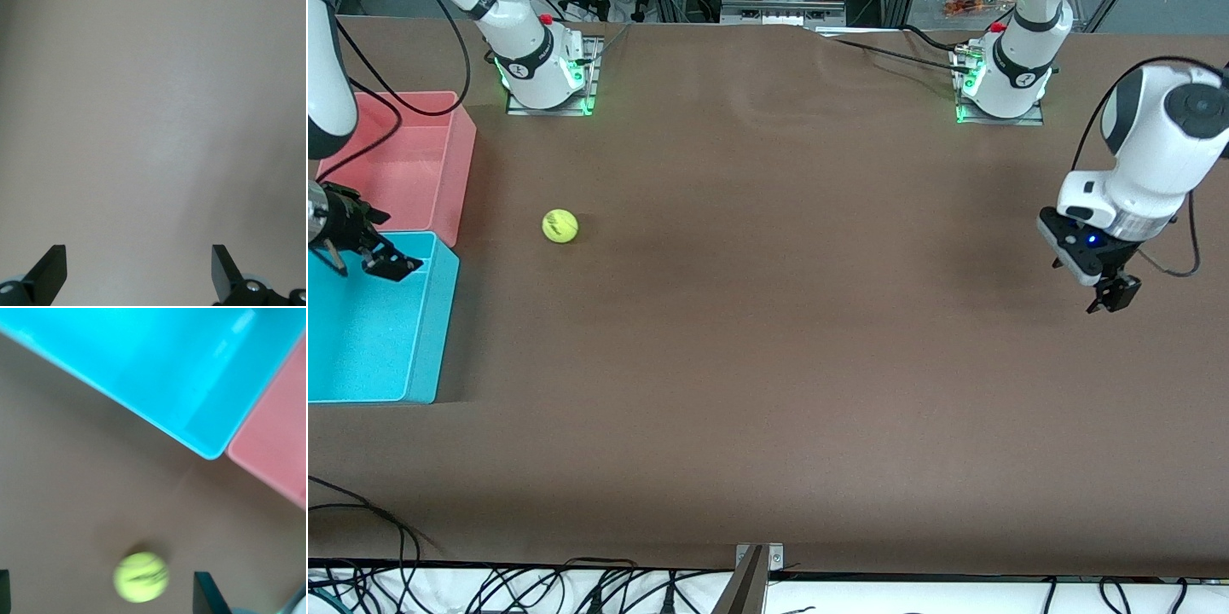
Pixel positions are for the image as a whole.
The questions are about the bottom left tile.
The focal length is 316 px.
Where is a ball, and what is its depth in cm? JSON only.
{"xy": [142, 577], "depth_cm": 44.3}
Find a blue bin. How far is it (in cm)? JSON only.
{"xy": [132, 341], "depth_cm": 39.1}
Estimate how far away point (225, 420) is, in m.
0.373
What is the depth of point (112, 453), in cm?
42.8
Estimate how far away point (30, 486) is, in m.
0.424
